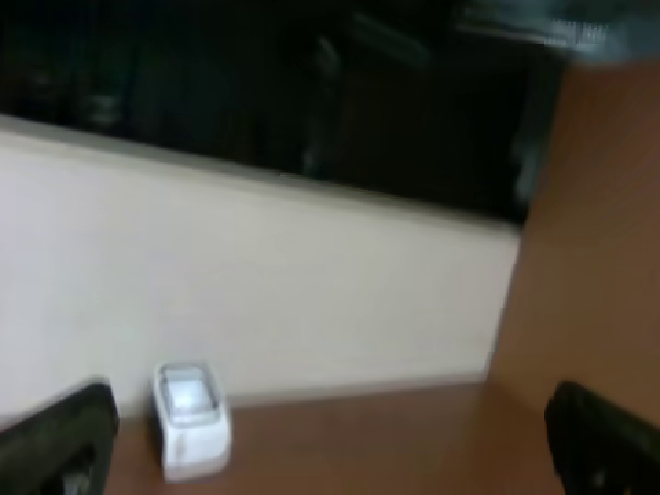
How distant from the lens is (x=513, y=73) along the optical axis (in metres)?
0.991

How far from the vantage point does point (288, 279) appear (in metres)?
0.742

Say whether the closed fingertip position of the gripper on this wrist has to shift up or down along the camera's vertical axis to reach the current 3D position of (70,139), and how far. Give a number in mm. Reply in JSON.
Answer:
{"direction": "up", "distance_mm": 165}

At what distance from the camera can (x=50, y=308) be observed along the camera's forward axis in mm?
553

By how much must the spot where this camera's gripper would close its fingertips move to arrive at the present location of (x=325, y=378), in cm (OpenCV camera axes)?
(-0.8, 21.6, 75.3)

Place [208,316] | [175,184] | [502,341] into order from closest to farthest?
[175,184] → [208,316] → [502,341]

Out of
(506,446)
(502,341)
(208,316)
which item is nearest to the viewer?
(208,316)

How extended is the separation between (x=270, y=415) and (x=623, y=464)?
72.7 centimetres

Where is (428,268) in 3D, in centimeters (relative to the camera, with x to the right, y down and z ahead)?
(20.4, 4.5, 93.1)

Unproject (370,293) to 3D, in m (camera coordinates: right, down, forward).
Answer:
(0.077, 0.088, 0.855)

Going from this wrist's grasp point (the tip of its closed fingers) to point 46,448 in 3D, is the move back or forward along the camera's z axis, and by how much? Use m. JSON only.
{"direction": "back", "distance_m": 0.021}

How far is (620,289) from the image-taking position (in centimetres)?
89.3

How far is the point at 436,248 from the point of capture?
3.056 ft

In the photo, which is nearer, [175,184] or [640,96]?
[175,184]

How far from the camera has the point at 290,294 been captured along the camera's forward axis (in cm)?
75.2

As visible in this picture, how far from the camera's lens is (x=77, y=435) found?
8.2 cm

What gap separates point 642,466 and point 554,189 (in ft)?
3.561

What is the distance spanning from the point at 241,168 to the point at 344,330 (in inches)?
14.26

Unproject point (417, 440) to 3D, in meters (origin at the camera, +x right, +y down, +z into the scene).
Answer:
(0.151, 0.334, 0.769)

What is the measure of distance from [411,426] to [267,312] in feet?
1.120

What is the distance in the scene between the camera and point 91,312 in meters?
0.581

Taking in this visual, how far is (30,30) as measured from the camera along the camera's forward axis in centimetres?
52.2

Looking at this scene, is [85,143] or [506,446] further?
[506,446]

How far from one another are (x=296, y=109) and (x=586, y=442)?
70.1cm

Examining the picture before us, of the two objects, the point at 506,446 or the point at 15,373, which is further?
the point at 506,446

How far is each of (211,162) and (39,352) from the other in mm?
333

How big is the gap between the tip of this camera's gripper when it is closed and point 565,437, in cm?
4.7
